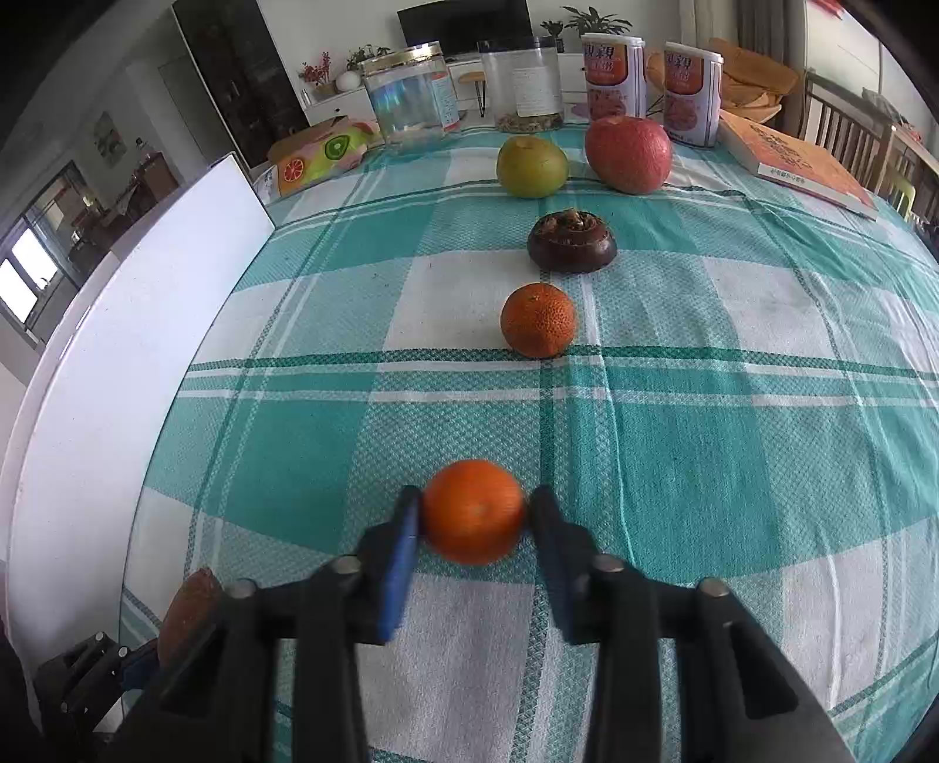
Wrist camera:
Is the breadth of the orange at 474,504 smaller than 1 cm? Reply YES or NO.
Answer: NO
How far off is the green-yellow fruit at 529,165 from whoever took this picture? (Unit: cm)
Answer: It's 19.6 cm away.
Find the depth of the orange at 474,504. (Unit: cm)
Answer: The camera is 10.3 cm from the orange at 474,504.
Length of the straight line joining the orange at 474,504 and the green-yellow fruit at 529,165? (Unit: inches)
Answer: About 8.2 in.
